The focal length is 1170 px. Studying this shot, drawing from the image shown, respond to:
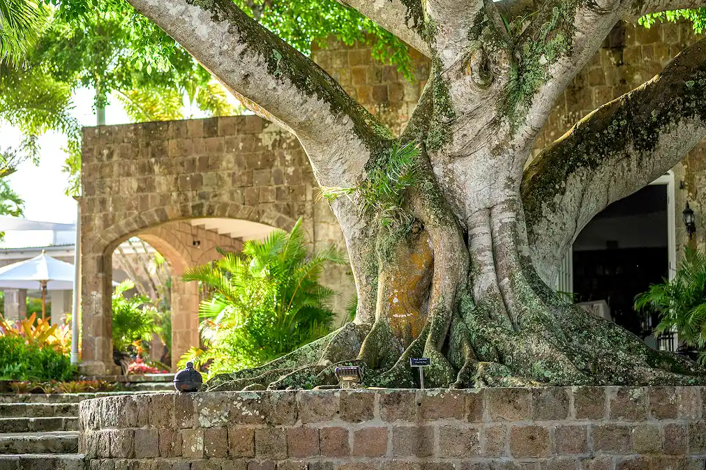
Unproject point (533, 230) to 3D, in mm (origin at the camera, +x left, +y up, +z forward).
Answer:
(-1350, 36, 8866)

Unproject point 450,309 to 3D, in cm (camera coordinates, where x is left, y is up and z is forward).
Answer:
(-67, -52, 816)

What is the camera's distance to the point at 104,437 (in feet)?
25.1

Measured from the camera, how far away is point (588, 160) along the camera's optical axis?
29.9ft

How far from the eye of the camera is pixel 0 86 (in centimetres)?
1790

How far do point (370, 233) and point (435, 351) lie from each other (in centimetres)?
131

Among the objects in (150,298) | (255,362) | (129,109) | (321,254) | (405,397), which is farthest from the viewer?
(150,298)

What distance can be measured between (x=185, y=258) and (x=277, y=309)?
8376 millimetres

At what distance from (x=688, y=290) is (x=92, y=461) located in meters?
6.29

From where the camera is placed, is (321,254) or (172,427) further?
(321,254)

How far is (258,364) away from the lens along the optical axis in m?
12.2

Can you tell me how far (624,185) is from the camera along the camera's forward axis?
9.26 meters

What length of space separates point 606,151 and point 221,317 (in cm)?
520

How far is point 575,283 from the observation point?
19.8 meters

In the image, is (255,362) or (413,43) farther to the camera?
(255,362)

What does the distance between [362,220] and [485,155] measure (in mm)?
1027

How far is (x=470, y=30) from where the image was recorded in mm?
8659

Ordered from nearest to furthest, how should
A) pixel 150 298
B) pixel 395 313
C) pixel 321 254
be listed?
pixel 395 313, pixel 321 254, pixel 150 298

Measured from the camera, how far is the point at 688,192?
13.6 meters

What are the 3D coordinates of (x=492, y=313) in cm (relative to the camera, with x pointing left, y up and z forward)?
(-96, -54, 813)

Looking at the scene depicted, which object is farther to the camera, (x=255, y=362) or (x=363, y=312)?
(x=255, y=362)

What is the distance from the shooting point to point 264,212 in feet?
49.7

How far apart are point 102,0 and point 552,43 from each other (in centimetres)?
451
